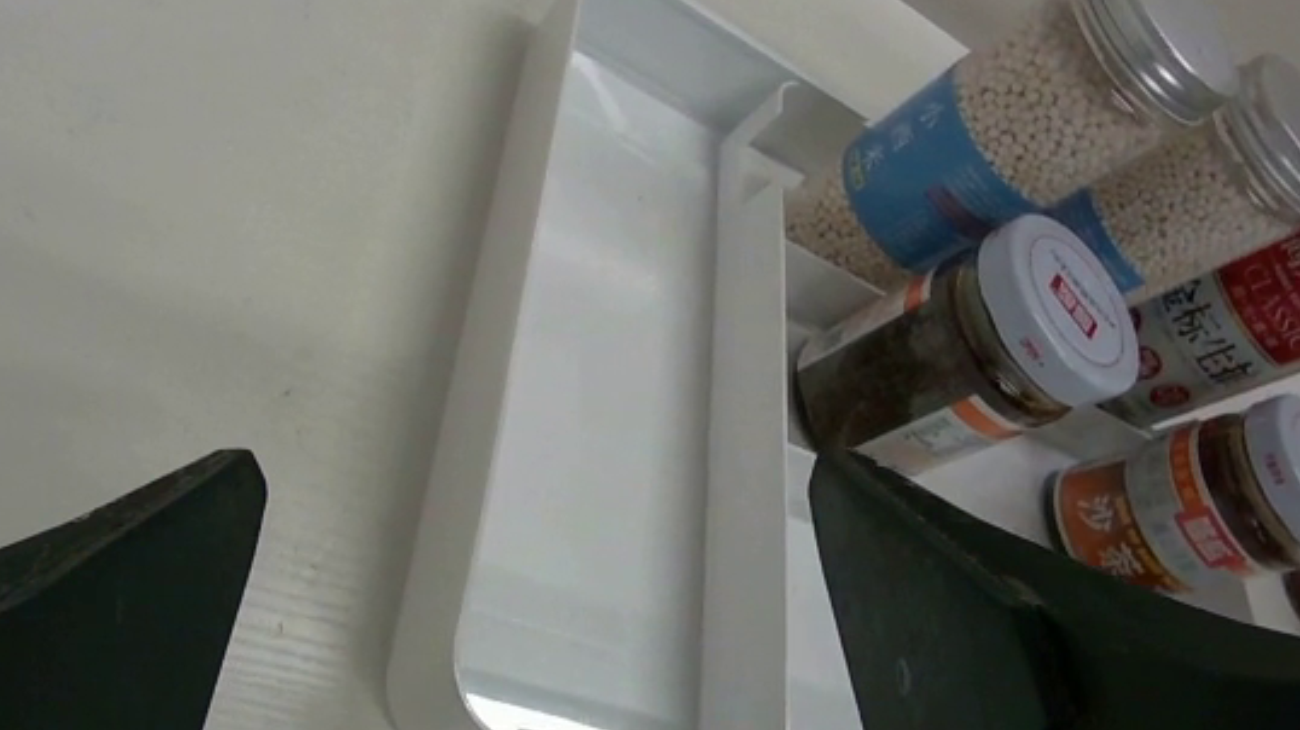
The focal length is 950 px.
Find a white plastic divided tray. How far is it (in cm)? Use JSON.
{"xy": [614, 624], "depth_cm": 27.0}
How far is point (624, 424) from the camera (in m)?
0.302
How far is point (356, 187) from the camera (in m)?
0.288
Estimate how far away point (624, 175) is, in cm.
34.9
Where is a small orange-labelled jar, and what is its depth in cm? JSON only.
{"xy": [1243, 496], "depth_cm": 33.5}
